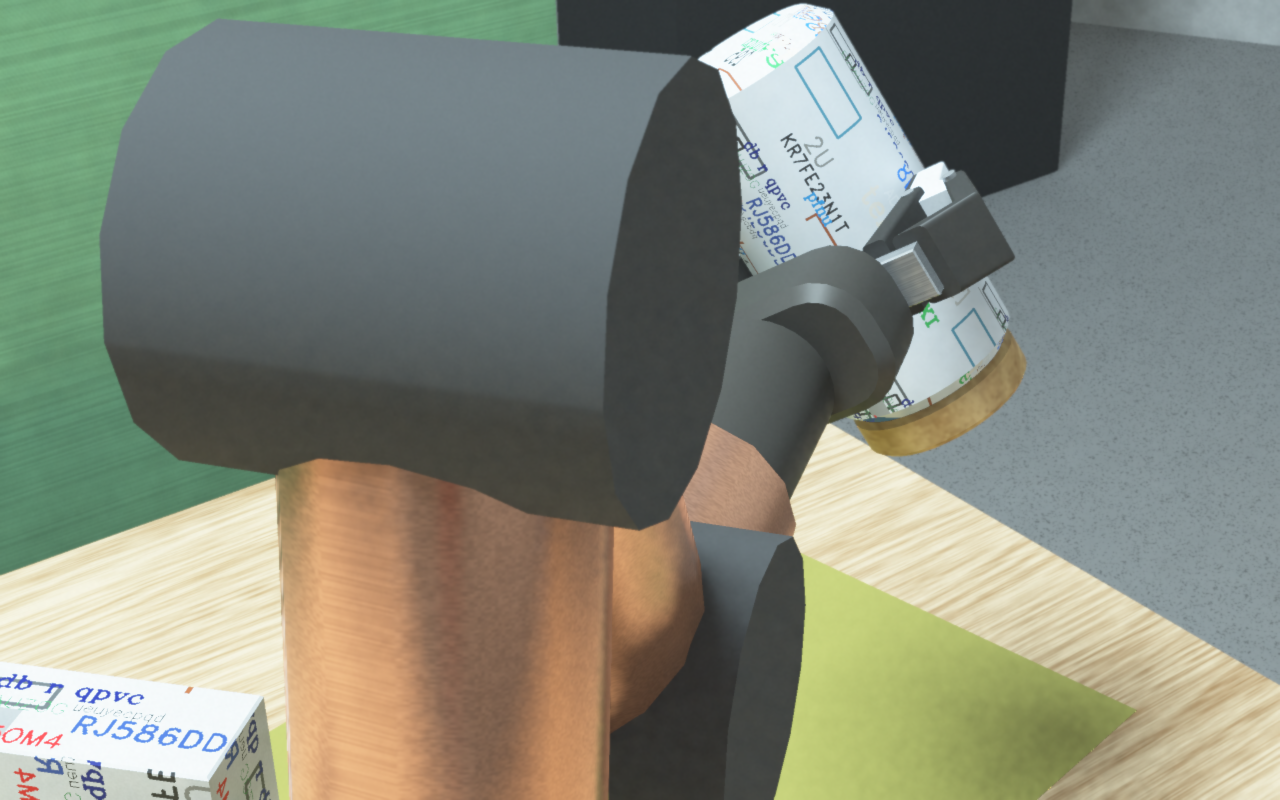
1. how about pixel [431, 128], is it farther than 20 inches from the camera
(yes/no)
No.
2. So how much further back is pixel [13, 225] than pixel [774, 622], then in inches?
21.8 inches.
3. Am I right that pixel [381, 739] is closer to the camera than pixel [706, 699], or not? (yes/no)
Yes.
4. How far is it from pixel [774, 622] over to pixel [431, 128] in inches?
7.8 inches.
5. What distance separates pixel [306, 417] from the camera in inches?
11.8 inches.
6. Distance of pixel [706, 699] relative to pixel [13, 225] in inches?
27.4 inches.
